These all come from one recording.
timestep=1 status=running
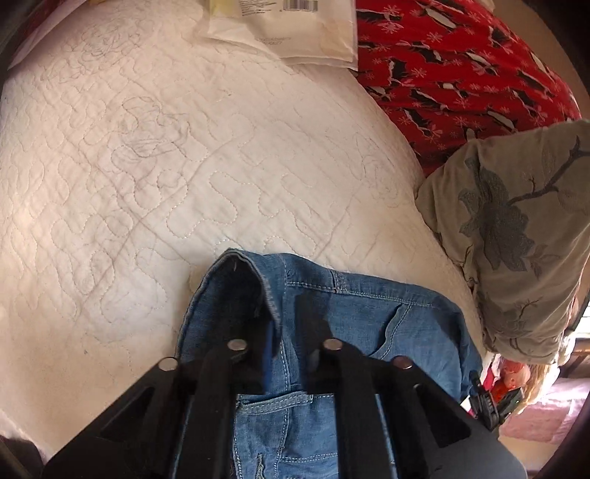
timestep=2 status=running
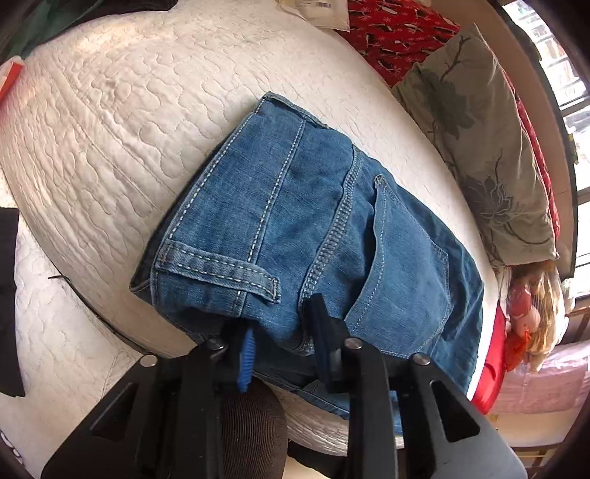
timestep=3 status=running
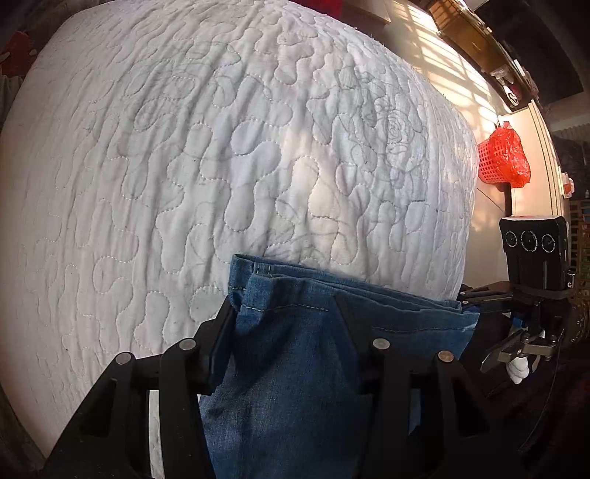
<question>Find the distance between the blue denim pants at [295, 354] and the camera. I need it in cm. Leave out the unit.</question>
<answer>12.0</answer>
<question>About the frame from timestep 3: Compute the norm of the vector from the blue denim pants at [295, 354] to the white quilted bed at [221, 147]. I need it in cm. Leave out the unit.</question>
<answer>13.9</answer>
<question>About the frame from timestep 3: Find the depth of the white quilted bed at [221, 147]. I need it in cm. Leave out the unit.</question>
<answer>13.9</answer>
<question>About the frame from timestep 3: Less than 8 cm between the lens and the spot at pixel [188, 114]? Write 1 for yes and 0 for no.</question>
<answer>0</answer>
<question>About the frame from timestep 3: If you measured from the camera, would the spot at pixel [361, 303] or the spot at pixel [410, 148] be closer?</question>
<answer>spot at pixel [361, 303]</answer>
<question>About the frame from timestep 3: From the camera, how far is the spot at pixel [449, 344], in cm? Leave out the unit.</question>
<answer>12.8</answer>
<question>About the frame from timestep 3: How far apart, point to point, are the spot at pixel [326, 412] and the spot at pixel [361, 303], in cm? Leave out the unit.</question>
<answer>7.2</answer>
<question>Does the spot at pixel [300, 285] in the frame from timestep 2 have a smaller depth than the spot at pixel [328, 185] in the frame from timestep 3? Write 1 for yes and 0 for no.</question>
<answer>1</answer>
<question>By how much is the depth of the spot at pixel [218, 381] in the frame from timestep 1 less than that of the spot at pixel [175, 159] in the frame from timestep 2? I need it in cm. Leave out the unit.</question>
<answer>9.0</answer>
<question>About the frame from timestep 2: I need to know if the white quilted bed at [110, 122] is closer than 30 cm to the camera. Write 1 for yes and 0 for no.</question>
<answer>1</answer>
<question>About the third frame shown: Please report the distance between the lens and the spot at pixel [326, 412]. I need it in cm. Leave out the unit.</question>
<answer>10.2</answer>
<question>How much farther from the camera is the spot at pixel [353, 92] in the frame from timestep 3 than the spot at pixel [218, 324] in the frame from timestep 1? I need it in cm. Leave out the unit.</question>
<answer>3.6</answer>
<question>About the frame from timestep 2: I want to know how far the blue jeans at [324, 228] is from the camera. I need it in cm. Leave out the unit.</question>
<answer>13.7</answer>
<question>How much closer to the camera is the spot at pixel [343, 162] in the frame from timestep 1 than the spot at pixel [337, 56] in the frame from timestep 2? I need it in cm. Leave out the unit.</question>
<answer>11.0</answer>
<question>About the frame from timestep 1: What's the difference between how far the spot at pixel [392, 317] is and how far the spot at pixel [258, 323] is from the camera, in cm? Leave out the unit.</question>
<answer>9.6</answer>
